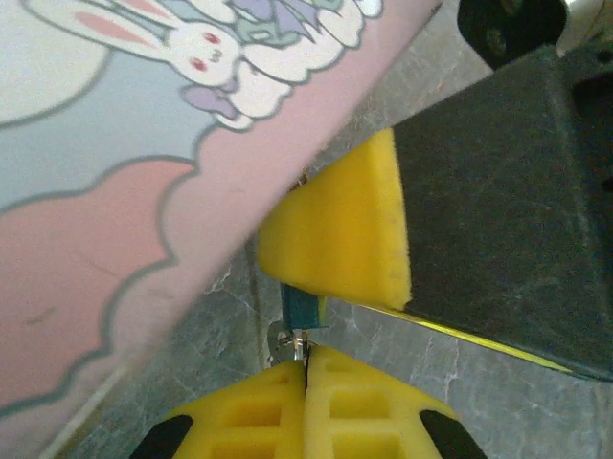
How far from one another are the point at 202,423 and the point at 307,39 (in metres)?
0.071

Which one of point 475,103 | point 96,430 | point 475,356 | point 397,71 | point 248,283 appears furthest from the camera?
point 397,71

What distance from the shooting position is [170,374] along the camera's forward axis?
0.107 m

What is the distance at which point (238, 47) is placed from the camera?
2.43 inches

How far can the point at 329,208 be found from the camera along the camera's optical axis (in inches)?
3.03

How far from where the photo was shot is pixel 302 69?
0.068 metres

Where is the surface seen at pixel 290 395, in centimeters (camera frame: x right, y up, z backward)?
(-0.2, -3.0, -6.9)

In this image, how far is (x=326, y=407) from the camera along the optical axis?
0.061 meters

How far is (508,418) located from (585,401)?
0.085 meters

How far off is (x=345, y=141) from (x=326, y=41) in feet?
0.380

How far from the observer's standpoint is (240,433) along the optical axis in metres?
0.058

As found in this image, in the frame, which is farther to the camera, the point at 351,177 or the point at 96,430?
the point at 96,430

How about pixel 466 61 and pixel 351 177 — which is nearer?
pixel 351 177

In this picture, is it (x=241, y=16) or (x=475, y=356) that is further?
(x=475, y=356)

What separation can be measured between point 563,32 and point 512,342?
87 millimetres

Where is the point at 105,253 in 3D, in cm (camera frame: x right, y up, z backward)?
(-2.3, -0.3, -4.3)

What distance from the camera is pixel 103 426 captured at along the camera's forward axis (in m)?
0.095

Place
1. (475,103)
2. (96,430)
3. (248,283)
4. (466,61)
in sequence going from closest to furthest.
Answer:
(475,103), (96,430), (248,283), (466,61)

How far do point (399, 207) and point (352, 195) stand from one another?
0.034 ft

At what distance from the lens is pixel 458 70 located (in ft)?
0.970

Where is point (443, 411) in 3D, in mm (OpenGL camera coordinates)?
(23, -30, -62)

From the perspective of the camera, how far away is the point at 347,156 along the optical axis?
0.076 m

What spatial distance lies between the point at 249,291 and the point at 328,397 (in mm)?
70
